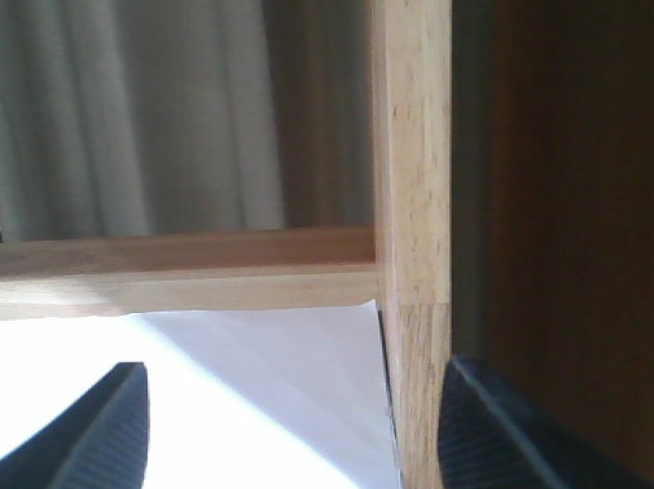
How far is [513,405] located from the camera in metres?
0.096

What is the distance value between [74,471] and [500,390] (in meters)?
0.062

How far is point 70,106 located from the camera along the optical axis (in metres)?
0.574

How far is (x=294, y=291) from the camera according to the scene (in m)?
0.382

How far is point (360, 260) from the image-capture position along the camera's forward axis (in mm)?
413

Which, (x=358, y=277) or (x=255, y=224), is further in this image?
(x=255, y=224)

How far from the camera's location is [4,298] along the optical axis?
39.7cm

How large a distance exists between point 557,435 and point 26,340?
0.315m

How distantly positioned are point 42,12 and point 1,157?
0.440 ft

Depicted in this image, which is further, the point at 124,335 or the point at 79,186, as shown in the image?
the point at 79,186

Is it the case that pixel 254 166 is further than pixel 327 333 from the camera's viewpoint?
Yes

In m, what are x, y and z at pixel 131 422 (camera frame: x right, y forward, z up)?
(-0.032, 0.104, -0.029)

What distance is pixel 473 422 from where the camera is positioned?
0.101m

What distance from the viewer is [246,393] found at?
0.282 meters

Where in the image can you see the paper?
(255, 461)

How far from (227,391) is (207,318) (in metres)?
0.079

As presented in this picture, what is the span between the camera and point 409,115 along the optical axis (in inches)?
6.89

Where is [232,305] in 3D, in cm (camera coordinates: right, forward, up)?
(-5.4, 36.8, -3.6)
